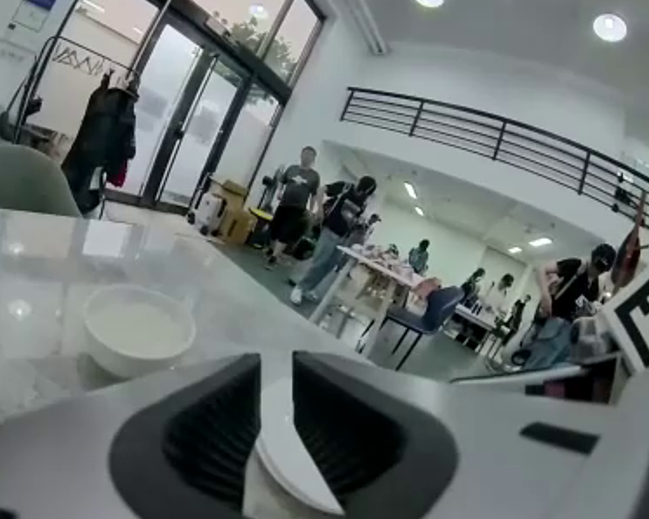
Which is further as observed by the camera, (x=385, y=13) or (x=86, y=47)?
(x=385, y=13)

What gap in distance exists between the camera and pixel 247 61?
3.04 meters

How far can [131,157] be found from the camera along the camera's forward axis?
2.01 metres

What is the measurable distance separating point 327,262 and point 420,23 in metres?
4.88

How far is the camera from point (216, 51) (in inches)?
103.15

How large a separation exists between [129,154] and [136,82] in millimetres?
870

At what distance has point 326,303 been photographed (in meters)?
1.94

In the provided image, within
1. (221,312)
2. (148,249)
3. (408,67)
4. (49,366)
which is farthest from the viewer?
(408,67)

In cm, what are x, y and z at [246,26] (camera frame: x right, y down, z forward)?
(-98.0, -328.4, 274.9)

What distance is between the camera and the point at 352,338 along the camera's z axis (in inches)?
98.16

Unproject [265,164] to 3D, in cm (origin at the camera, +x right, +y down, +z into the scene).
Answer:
(-98.5, -162.6, 421.1)

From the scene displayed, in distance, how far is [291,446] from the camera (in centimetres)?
20.3

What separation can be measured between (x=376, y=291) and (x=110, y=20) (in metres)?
3.81

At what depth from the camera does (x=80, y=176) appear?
1074 mm

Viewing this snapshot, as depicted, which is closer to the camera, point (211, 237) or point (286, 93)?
point (211, 237)

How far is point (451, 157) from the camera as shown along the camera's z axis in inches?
159.93

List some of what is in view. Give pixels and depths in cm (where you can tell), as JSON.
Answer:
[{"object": "plate", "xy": [298, 474]}, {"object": "dish", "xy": [140, 328], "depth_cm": 19.4}]

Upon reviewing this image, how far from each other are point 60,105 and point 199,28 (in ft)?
6.34
